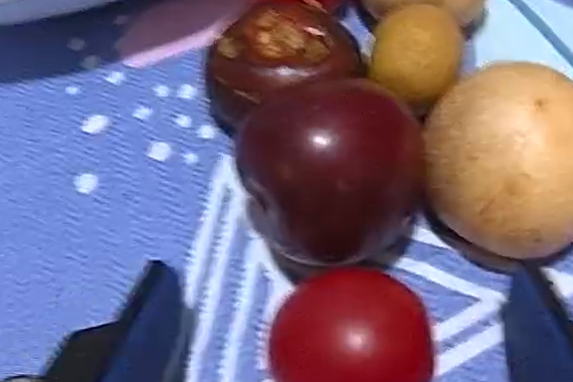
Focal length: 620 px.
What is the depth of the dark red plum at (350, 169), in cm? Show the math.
Actual span: about 3.7 cm
Edge pixels: (242, 185), (422, 159)
Span in pixels = sqrt((422 - 242)^2 + (185 - 159)^2) = 182 px
Distance from the camera = focal length * actual span / span in pixels = 620 * 3.7 / 182 = 12.6 cm
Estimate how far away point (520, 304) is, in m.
0.110
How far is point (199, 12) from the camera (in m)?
0.196
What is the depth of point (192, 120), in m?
0.167
